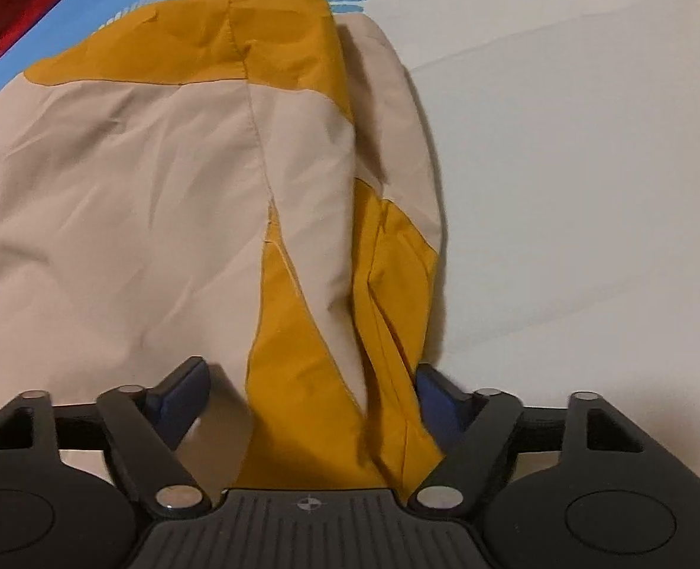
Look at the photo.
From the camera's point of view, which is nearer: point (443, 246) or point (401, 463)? Point (401, 463).
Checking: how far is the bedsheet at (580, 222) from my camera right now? 17.5 cm.
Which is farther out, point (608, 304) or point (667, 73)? Point (667, 73).
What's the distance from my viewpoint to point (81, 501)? 5.0 cm.
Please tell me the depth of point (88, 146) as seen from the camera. 17.0 cm.
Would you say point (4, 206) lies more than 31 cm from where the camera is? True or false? False.
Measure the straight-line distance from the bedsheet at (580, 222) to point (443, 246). 6.3 cm.
